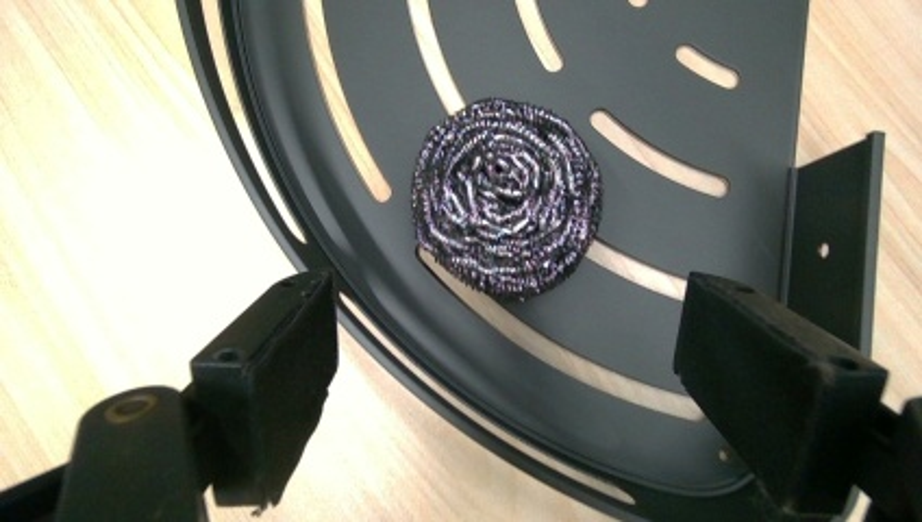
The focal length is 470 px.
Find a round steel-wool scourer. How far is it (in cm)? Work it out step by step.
Pixel: (507, 179)
Endpoints: (491, 294), (521, 102)
Apparent size = √((521 - 491)² + (294 - 102)²) = 194 px
True size ≈ 5.9 cm
Depth = focal length × true size / apparent size = 470 × 5.9 / 194 = 14.3 cm
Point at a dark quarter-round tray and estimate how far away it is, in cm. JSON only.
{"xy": [542, 370], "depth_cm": 17.2}
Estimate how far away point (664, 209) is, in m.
0.175
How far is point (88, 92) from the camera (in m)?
0.185
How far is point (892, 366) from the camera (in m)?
0.173
